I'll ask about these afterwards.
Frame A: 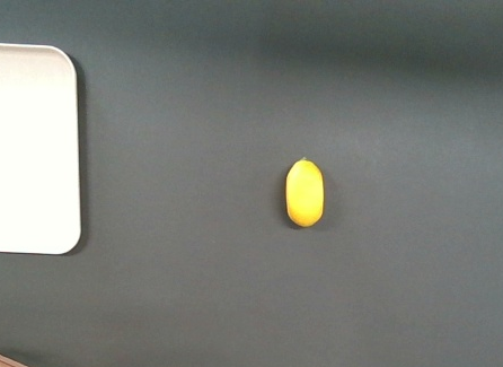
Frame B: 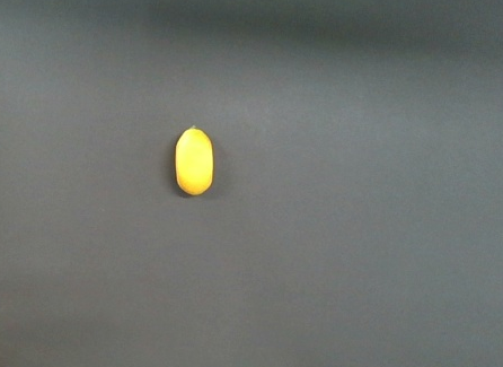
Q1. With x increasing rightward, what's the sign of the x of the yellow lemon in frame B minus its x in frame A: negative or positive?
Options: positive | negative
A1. negative

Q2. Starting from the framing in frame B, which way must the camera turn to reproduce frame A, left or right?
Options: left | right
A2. left

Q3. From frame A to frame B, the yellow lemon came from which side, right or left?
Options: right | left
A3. right

